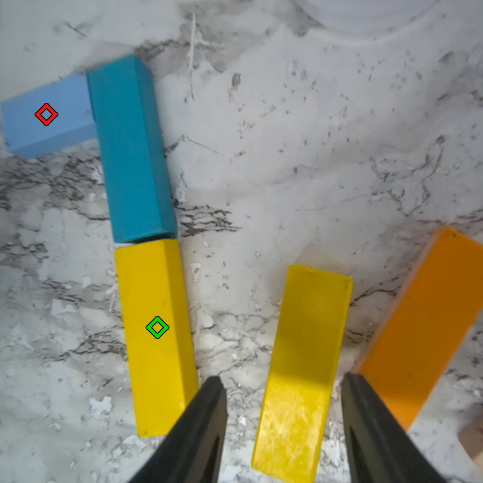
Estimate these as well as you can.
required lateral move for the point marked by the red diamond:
left
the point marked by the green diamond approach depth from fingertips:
42 mm
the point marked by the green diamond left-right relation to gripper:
left
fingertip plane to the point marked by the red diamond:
101 mm
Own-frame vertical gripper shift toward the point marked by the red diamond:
up
